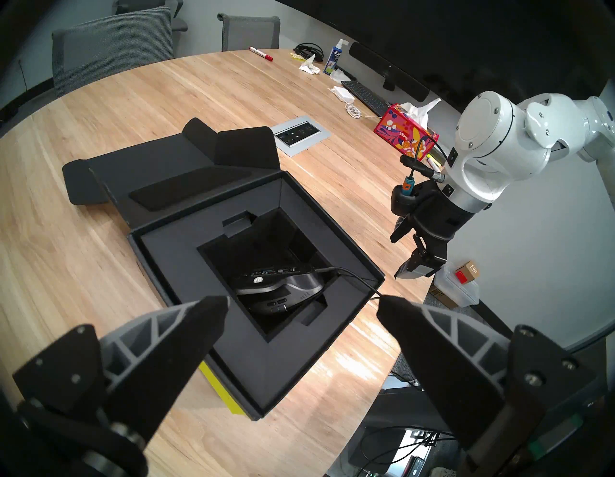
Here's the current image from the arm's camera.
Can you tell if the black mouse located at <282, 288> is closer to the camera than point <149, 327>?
No.
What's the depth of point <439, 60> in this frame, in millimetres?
893 millimetres.
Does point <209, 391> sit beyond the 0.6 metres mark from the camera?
No.
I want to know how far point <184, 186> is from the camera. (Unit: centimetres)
33.3 centimetres.
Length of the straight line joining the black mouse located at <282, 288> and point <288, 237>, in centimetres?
8.5 centimetres.
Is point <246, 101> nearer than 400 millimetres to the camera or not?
No.
